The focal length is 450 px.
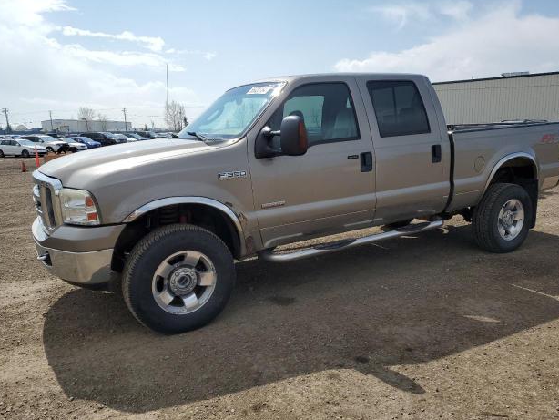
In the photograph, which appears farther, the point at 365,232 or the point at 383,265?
the point at 365,232

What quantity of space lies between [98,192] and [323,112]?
7.11ft

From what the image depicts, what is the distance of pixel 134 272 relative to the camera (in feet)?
11.1

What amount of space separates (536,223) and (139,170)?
20.8 ft

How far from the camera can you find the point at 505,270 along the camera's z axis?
493 centimetres

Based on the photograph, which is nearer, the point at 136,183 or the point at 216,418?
the point at 216,418

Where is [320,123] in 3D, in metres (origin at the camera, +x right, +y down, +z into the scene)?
(0.39, -0.81, 4.24)

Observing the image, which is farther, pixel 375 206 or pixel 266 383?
pixel 375 206

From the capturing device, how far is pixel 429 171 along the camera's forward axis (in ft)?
15.7

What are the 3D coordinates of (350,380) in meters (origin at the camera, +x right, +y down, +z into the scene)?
(0.46, 1.09, 2.90)

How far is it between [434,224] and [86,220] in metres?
3.58

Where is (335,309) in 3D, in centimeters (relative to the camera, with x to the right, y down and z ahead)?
(50, 88, 402)

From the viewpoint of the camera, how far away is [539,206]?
846cm

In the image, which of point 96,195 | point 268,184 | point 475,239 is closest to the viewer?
point 96,195

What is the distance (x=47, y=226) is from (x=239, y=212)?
152cm

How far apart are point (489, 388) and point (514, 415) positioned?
269mm

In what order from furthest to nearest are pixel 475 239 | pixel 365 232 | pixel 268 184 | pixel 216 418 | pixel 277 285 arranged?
1. pixel 365 232
2. pixel 475 239
3. pixel 277 285
4. pixel 268 184
5. pixel 216 418

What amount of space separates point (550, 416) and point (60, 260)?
3.34 meters

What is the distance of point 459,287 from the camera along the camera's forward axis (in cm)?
446

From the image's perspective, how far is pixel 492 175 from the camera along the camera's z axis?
5.28 meters

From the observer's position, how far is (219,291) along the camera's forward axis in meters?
3.74

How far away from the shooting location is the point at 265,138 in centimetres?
382

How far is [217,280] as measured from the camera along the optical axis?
3713 millimetres
